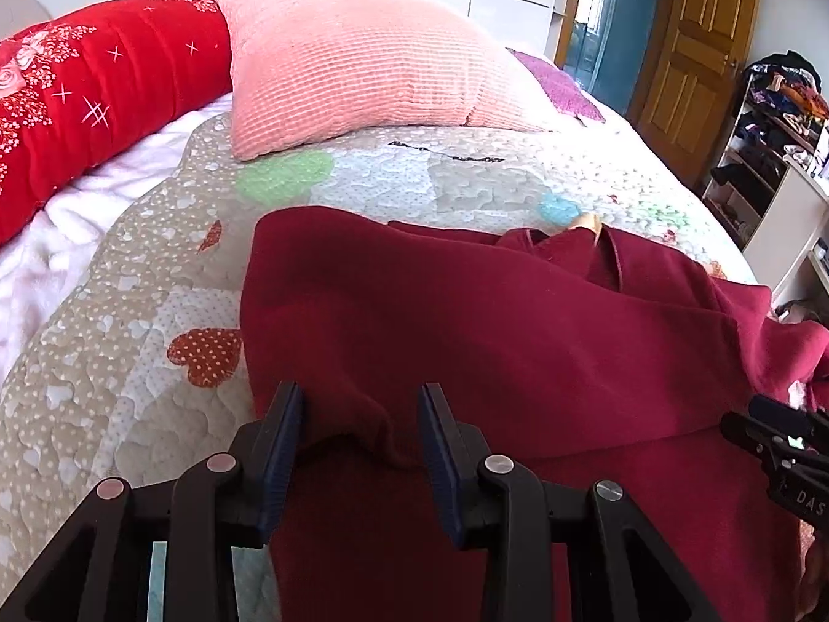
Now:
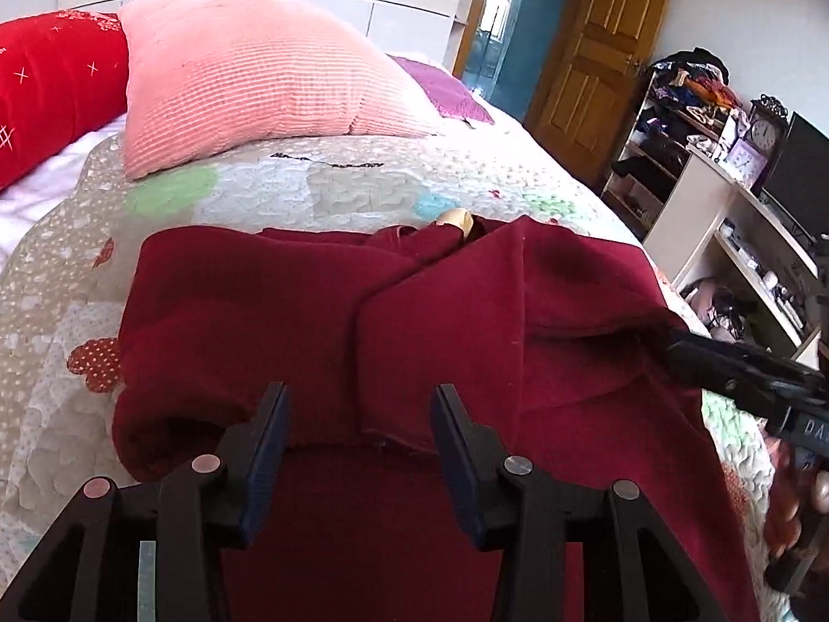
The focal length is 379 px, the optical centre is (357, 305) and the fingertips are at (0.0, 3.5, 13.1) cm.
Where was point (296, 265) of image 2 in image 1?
[433, 263]
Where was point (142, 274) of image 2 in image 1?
[257, 258]
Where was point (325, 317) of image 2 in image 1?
[463, 322]
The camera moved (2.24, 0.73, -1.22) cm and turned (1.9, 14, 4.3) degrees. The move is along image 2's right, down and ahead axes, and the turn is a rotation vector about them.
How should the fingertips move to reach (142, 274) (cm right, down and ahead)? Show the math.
Match in image 1: (257, 258)
Lens distortion: too large to triangulate
Depth: about 19.0 cm
Right of the camera: about -12.2 cm
Down from the camera: about -1.8 cm
From the fingertips = (right, down, depth) - fingertips = (-12.2, -1.8, 19.0) - (0.0, 3.5, 13.1) = (-12.2, -5.3, 5.9) cm
Would closing now pinch that exact spot? no
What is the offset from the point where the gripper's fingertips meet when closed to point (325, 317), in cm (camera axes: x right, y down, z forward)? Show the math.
Match in image 1: (463, 322)
Lens distortion: small
With the camera's turn undone = (463, 322) rotated by (-1.9, -14, -4.3) degrees = (369, 329)
Parallax in x = 369 - 325 = 44 px
Pixels from centre = 369 - 357 = 12 px
Depth = (focal length * move right - pixels from centre * move ahead) / parallax = (379 * 2.24 - 12 * (-1.22)) / 44 = (848.96 - (-14.64)) / 44 = 863.6 / 44 = 19.6 cm
Right of the camera = (x - centre x) * depth / focal length = (325 - 357) * 19.6 / 379 = -1.7 cm
Down from the camera = (y - centre y) * depth / focal length = (317 - 305) * 19.6 / 379 = 0.6 cm
From the fingertips = (right, down, depth) - fingertips = (-1.7, 0.6, 19.6) - (0.0, 3.5, 13.1) = (-1.7, -2.9, 6.5) cm
Would closing now pinch that exact spot? no
